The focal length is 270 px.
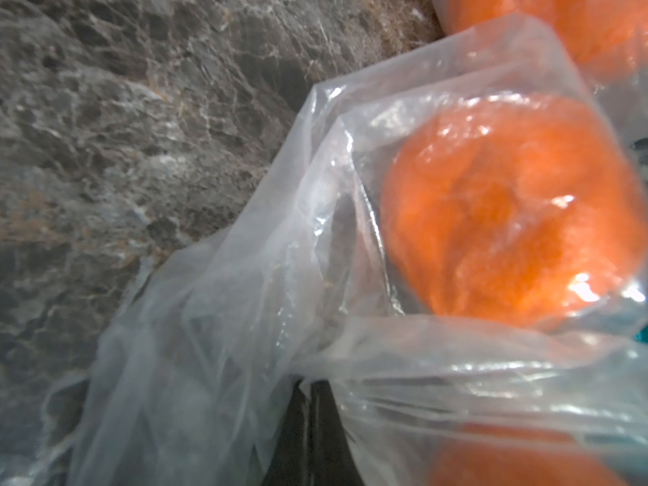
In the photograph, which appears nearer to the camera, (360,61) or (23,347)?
(23,347)

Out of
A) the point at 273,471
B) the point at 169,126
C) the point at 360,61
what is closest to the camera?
the point at 273,471

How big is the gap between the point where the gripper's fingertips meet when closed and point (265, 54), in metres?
0.120

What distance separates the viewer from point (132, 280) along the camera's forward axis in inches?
3.02

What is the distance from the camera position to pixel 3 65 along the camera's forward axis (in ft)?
0.218

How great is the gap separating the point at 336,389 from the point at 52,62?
0.128m

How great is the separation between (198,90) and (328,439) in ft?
0.352

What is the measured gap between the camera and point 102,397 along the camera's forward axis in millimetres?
71

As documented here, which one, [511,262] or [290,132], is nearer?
[511,262]

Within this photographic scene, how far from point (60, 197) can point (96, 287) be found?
0.025 m

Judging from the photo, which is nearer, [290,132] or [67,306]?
[67,306]

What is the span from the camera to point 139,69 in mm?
83

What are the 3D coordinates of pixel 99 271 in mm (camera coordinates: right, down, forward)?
(-63, 8, 73)

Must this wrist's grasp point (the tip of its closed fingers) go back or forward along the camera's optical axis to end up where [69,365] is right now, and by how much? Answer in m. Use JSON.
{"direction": "back", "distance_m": 0.028}

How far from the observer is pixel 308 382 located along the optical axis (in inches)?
3.62

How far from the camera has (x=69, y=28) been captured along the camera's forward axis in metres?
0.074

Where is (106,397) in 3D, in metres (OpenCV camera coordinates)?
(-0.059, 0.039, 0.071)

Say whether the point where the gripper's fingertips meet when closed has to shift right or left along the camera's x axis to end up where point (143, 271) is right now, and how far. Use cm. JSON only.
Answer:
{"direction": "left", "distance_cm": 4.8}

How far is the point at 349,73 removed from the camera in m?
0.125

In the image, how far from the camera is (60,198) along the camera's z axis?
2.76 inches

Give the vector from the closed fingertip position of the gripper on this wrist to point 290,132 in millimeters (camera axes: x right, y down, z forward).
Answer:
(-7, -89, 11)

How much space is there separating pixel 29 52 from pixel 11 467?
0.101 m

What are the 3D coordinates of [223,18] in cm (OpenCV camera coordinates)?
(-3.8, -7.9, 9.8)

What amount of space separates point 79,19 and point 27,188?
5.1 cm

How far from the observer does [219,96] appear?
9.5cm

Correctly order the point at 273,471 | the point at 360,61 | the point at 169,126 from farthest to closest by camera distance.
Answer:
the point at 360,61 > the point at 169,126 > the point at 273,471
